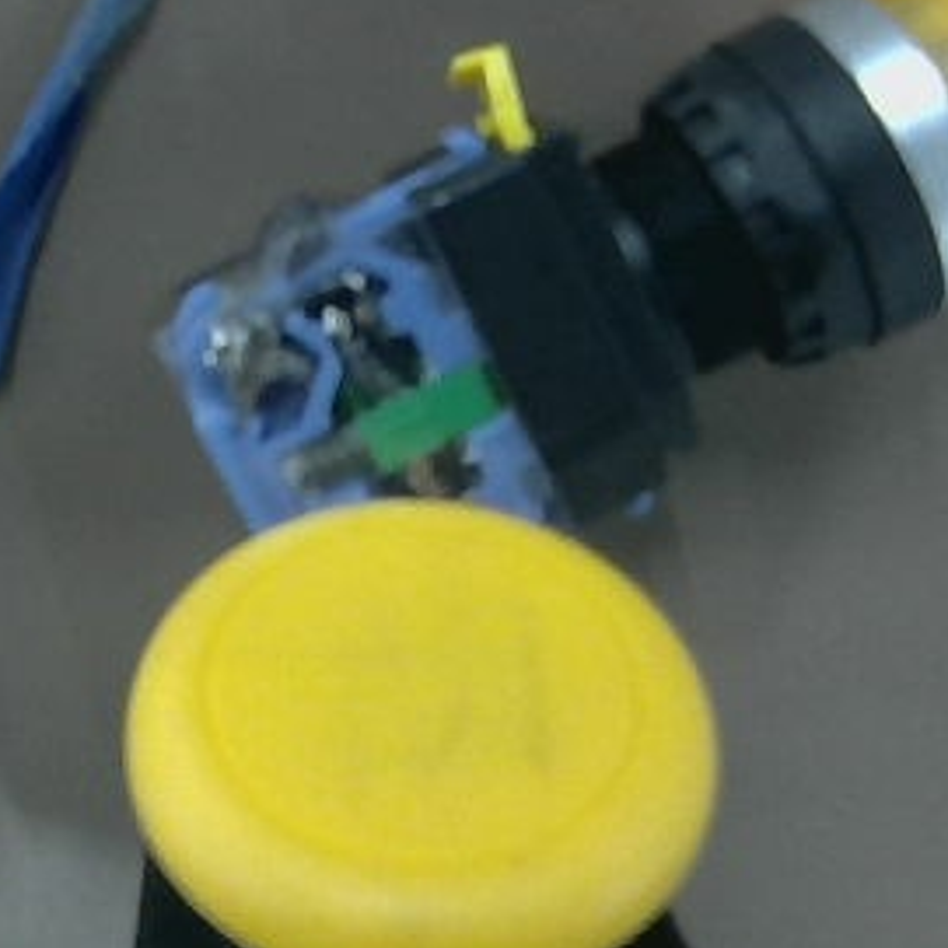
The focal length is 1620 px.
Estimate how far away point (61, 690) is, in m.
0.16
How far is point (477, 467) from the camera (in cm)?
13.1
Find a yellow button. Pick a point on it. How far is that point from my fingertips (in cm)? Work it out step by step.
Where the fingertips would meet: pixel (382, 904), depth ≈ 16.0 cm
Yellow button: pixel (425, 729), depth ≈ 12.0 cm
Ahead = object depth - fingertip depth = 12.0 - 16.0 = -4.0 cm
Right of the fingertips ≈ 0.0 cm
Down from the fingertips ≈ -2.8 cm
Total distance = sqrt(ahead^2 + right^2 + down^2) = sqrt((-4.0)^2 + 0.0^2 + (-2.8)^2) = 4.9 cm
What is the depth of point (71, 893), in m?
0.17
